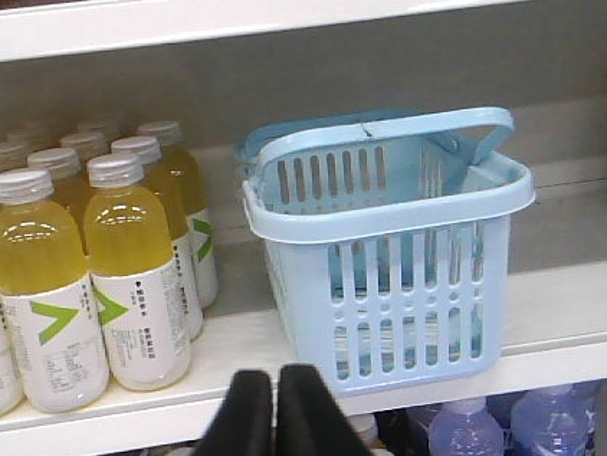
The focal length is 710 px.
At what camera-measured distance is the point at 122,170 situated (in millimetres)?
519

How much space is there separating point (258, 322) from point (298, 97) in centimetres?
30.5

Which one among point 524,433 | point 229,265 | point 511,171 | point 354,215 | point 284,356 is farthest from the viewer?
point 229,265

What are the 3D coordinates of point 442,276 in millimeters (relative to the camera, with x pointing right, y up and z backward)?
(96, -34, -498)

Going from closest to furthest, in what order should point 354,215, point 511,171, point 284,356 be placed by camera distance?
point 354,215 < point 511,171 < point 284,356

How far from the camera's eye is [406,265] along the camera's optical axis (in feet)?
1.63

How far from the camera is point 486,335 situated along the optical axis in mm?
528

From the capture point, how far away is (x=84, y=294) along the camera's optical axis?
0.53 metres

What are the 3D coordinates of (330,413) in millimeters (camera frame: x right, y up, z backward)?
(4, -26, -98)

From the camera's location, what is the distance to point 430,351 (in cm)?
53.1

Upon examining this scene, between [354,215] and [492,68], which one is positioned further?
[492,68]

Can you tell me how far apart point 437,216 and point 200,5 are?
203 millimetres

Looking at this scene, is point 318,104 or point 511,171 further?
point 318,104

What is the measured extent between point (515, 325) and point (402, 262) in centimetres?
17.3

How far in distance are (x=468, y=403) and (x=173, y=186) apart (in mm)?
335

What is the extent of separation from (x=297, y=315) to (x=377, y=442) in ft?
0.77

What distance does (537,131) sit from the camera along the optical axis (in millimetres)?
890

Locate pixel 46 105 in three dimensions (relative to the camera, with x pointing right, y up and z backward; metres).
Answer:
(-0.293, 0.140, -0.806)

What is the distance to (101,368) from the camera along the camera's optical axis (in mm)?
548

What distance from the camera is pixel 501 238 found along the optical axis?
49.7 cm

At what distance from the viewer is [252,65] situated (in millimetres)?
825

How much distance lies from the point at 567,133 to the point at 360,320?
0.52m

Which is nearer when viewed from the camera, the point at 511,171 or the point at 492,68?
the point at 511,171
